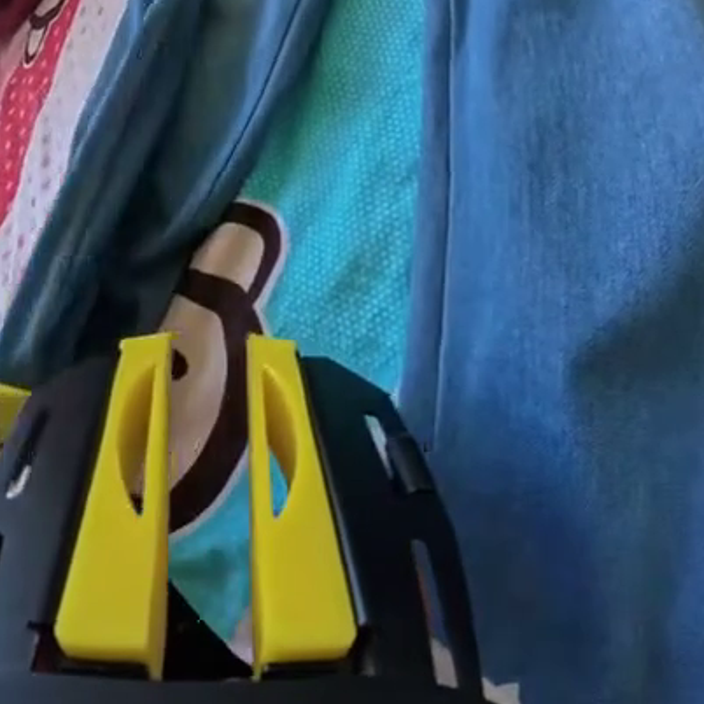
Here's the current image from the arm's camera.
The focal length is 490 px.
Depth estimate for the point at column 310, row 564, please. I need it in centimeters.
The camera is 7.0 centimeters from the point at column 310, row 564.
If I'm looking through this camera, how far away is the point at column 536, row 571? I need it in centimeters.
I'd estimate 12.6 centimeters.
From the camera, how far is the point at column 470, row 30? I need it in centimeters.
Around 14.6 centimeters.
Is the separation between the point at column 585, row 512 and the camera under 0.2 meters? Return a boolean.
true
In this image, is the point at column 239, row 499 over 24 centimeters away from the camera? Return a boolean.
false
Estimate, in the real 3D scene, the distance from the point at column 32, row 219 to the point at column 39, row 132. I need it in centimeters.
Best guess: 7.2 centimeters.
